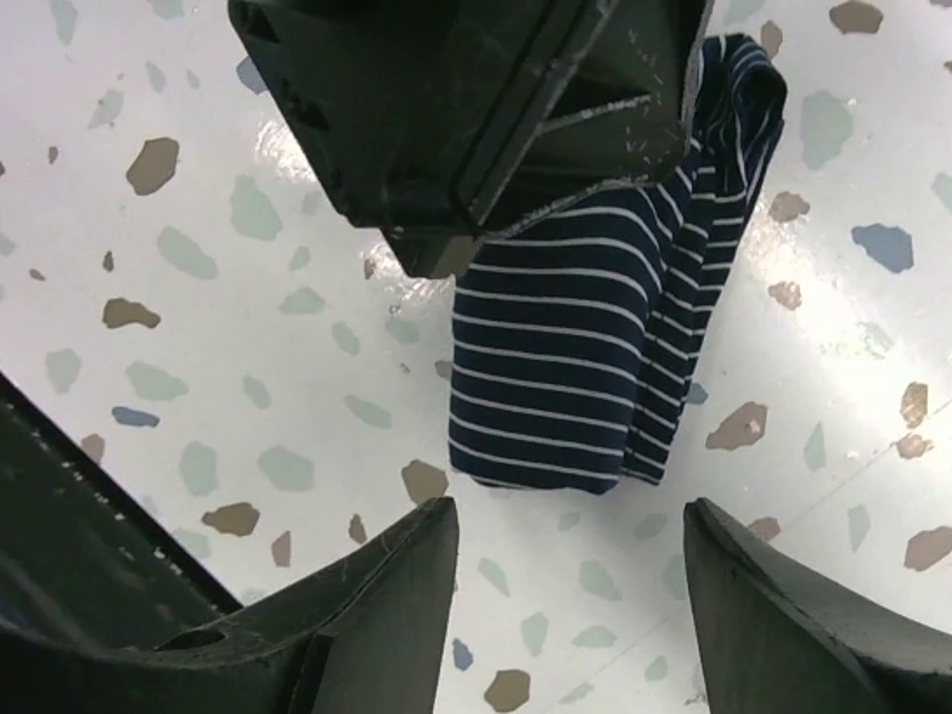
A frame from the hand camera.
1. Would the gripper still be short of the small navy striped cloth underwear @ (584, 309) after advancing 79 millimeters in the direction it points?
Nope.
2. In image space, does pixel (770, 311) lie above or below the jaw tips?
Above.
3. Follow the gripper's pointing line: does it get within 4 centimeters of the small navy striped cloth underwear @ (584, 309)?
Yep.
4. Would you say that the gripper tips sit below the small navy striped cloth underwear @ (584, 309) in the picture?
Yep.
